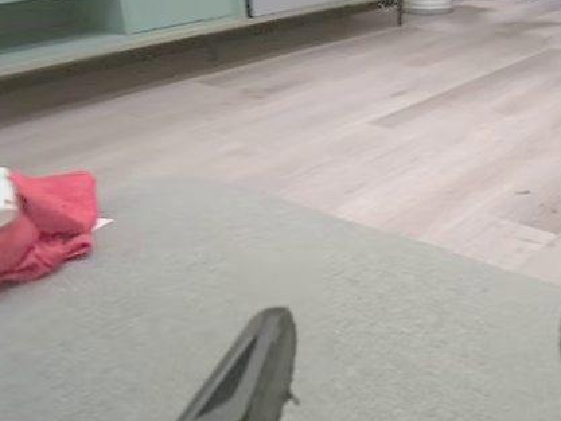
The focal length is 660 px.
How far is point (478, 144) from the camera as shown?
1677 millimetres

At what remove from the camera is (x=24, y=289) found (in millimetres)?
458

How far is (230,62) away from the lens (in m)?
2.602

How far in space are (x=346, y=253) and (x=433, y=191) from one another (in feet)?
3.355

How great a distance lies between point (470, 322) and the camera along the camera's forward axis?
0.367 meters

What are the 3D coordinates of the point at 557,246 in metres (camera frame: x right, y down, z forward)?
(0.516, 0.065, 1.174)

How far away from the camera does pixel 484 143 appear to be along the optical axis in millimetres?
1692

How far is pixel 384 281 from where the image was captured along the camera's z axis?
0.423m

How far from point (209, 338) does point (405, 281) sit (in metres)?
0.130

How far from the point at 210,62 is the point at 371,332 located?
235.0 cm

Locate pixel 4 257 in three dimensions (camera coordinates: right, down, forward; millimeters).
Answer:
(-168, 31, 453)

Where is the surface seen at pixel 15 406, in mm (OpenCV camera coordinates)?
(-127, 97, 347)

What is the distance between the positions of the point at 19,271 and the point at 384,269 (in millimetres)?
233

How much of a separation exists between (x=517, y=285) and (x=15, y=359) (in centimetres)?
29.7

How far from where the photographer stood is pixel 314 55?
8.661 feet

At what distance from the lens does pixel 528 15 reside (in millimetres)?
3250

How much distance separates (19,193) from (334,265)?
0.211 meters

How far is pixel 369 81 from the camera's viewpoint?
2.287 m
